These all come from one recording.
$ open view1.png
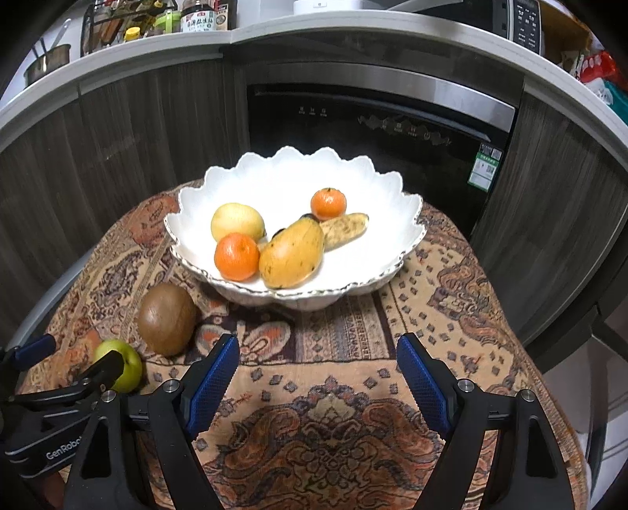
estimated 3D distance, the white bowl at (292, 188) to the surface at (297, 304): 22.7cm
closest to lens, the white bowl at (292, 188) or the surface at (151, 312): The surface at (151, 312)
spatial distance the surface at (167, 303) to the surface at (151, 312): 1.6cm
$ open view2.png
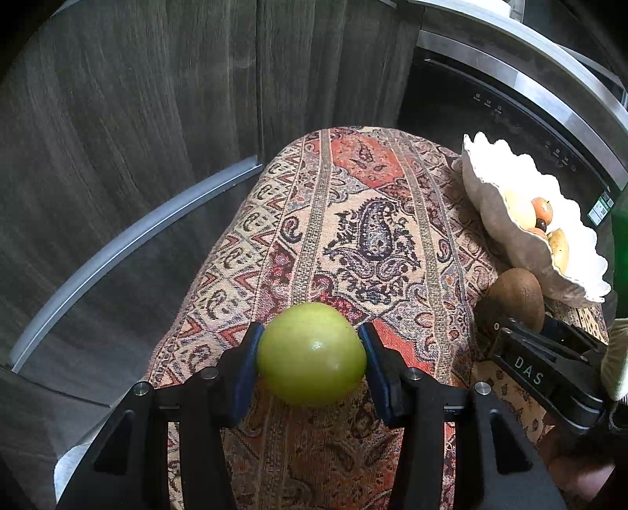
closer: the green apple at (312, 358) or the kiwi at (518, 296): The green apple
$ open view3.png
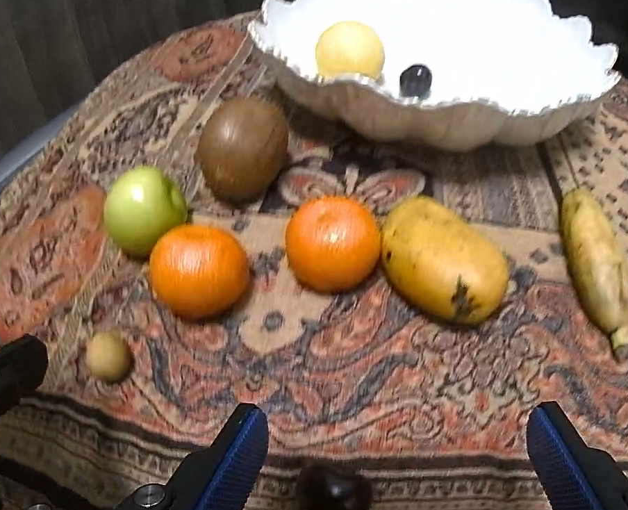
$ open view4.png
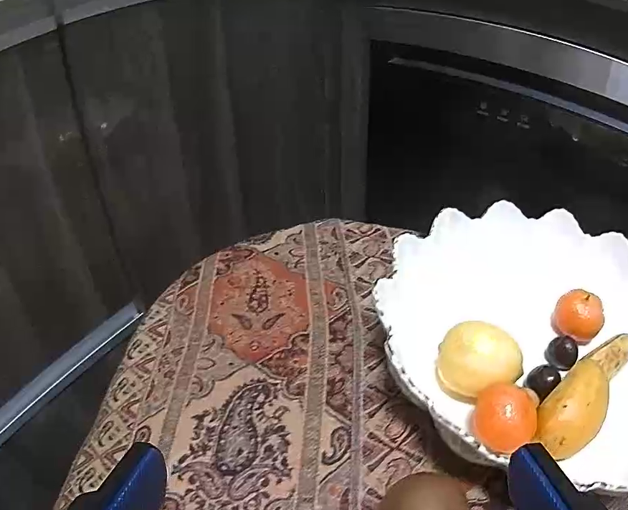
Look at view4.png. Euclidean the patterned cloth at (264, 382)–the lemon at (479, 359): 16.0cm
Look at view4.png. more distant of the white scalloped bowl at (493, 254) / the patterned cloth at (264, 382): The white scalloped bowl
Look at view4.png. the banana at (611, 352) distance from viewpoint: 29.0cm
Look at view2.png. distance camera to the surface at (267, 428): 11.2cm
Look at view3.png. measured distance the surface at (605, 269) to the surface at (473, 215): 8.4cm
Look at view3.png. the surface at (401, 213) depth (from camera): 20.4cm
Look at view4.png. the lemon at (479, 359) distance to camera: 27.3cm
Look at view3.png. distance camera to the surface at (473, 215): 23.7cm
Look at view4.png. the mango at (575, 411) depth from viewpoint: 23.6cm
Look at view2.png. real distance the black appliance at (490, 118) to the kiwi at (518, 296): 47.7cm
